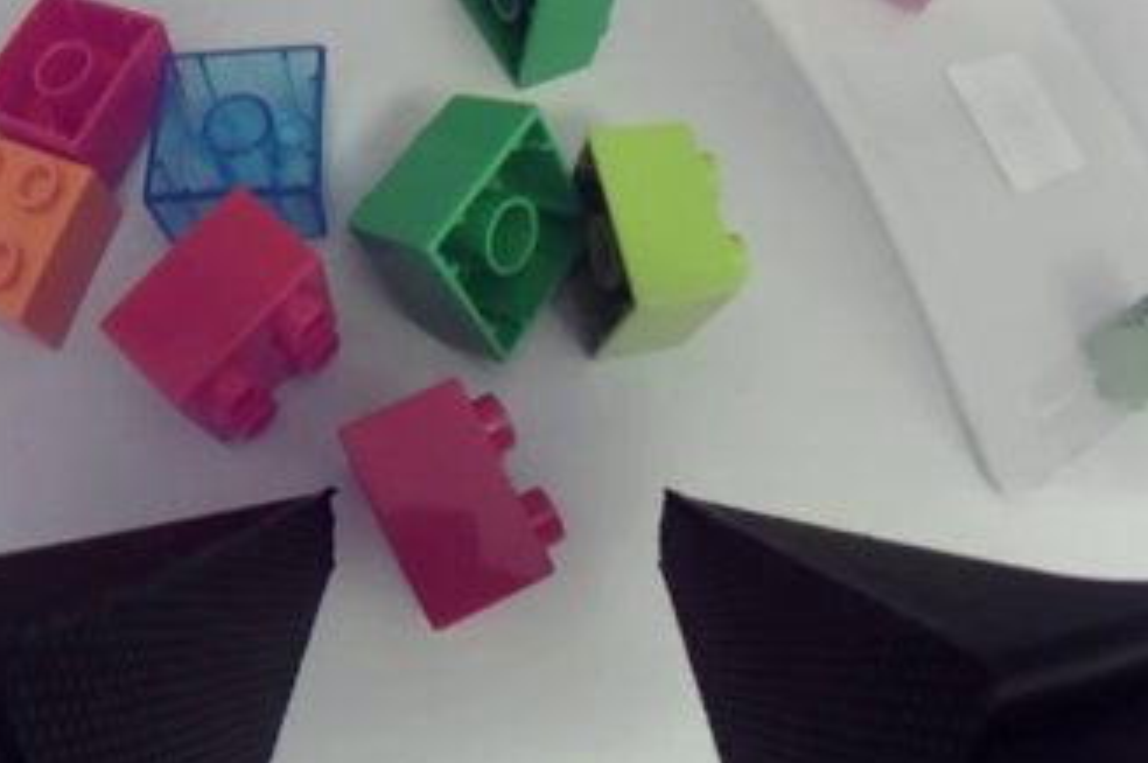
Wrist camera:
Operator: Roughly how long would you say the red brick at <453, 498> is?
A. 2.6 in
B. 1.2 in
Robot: B
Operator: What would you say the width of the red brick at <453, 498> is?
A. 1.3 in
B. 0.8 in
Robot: B
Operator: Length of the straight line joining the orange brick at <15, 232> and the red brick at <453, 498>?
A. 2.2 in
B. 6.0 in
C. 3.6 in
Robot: C
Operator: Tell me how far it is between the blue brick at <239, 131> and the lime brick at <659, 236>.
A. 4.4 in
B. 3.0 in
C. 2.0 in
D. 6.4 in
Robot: B
